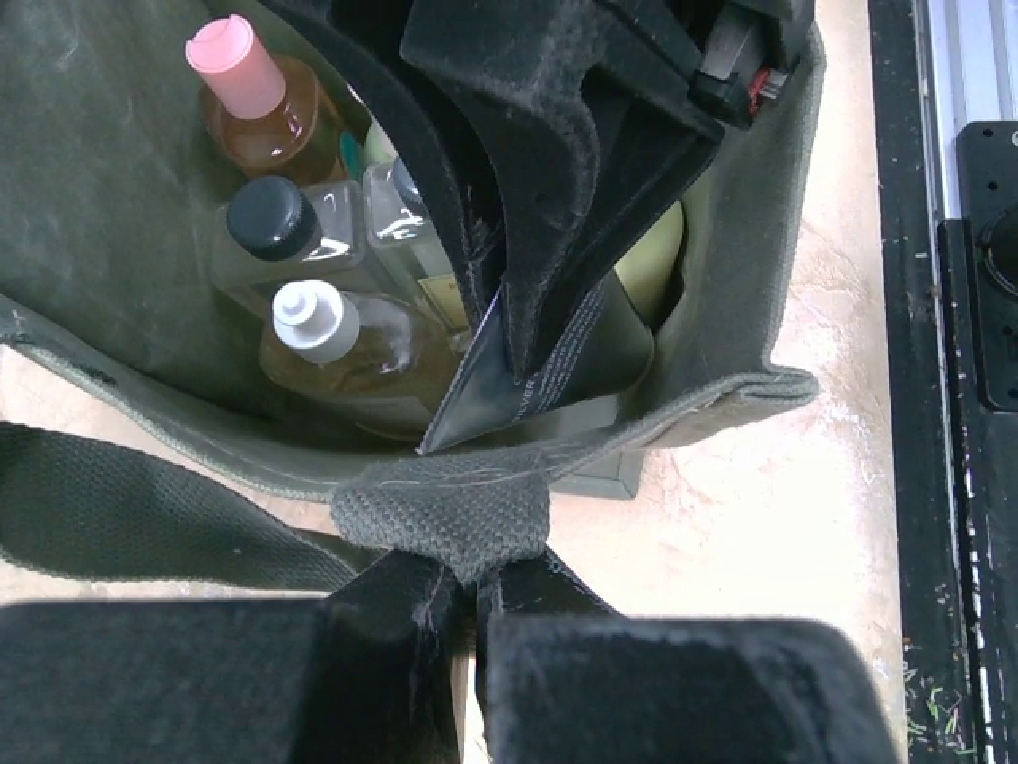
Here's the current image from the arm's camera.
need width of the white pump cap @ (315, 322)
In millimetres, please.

It measures about 36 millimetres.

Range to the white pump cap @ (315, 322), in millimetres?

It's roughly 244 millimetres from the lens.

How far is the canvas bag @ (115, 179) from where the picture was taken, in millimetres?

It's about 256 millimetres away.

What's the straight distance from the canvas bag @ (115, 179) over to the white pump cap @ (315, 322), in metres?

About 0.108 metres, straight-line.

